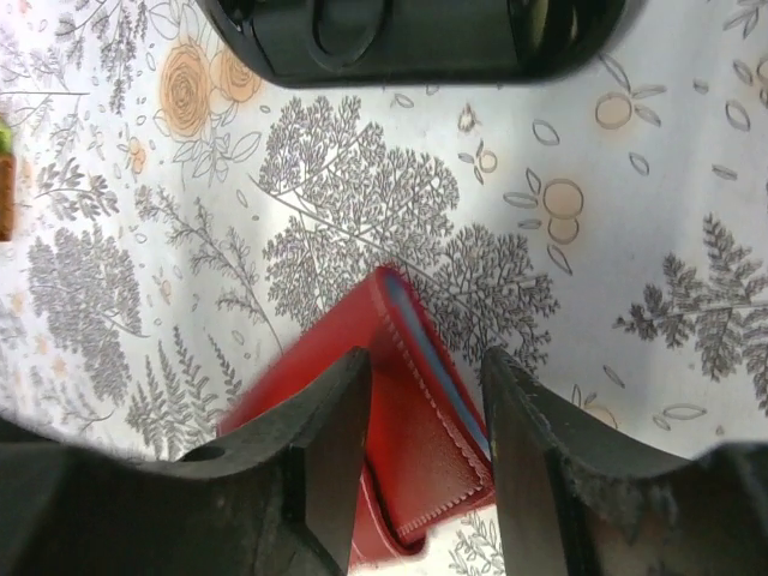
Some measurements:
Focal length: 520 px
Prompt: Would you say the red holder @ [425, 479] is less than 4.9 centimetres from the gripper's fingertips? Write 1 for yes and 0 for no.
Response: 1

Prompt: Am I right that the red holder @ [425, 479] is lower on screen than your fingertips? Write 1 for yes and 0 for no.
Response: 1

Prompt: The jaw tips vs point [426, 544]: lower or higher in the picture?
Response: higher

